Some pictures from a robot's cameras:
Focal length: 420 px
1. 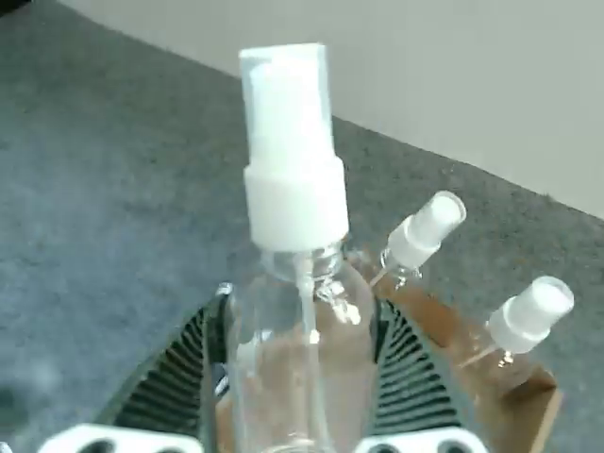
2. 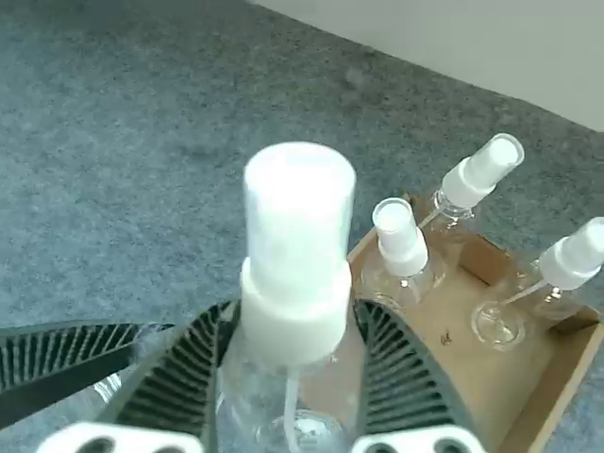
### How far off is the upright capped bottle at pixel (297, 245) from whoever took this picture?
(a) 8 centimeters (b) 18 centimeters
(a) 8 centimeters

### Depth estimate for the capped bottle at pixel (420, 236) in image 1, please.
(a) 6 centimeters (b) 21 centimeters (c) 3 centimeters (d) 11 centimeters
(b) 21 centimeters

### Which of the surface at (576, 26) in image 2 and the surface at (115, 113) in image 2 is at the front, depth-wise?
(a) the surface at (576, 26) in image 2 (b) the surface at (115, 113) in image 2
(a) the surface at (576, 26) in image 2

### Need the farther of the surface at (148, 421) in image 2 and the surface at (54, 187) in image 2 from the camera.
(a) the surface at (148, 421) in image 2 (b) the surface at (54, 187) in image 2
(b) the surface at (54, 187) in image 2

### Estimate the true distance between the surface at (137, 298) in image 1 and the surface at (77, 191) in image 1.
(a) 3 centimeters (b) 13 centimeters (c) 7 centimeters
(b) 13 centimeters

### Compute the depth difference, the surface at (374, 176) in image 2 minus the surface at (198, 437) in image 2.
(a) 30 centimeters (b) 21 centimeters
(a) 30 centimeters

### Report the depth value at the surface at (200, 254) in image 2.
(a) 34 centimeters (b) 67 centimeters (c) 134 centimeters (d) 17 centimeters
(a) 34 centimeters

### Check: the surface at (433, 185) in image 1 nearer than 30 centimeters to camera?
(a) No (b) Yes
(a) No

